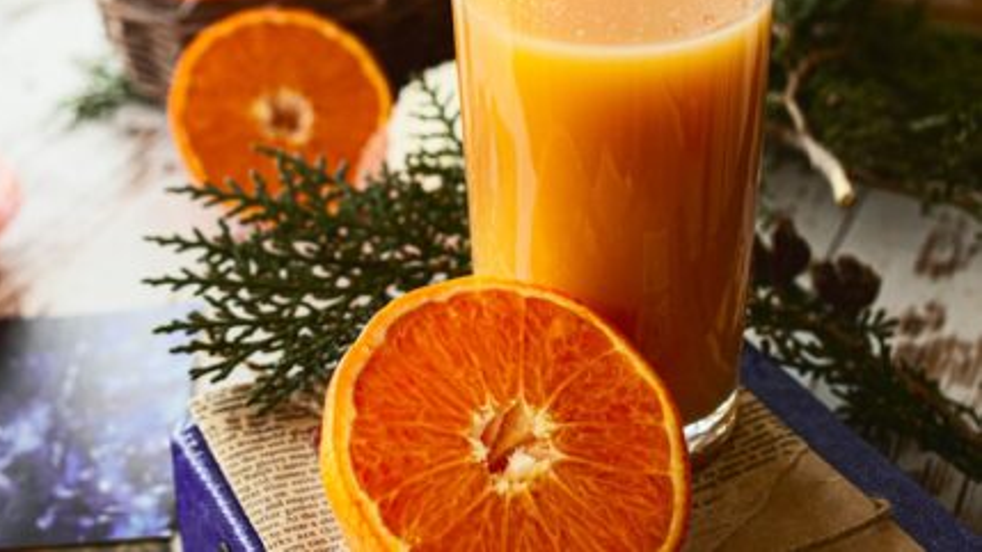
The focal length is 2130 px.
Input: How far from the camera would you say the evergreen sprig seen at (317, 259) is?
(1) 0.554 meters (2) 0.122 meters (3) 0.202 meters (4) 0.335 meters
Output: (1) 0.554 meters
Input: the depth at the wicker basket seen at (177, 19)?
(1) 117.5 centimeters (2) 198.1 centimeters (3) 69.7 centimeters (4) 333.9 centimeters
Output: (3) 69.7 centimeters
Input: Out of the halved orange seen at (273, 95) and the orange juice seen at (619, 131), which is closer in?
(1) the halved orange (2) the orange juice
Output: (2) the orange juice
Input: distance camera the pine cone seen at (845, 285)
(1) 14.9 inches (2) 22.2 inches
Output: (2) 22.2 inches
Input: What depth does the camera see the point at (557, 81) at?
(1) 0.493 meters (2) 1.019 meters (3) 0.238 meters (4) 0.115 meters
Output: (1) 0.493 meters
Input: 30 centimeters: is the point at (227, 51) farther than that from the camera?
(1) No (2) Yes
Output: (2) Yes
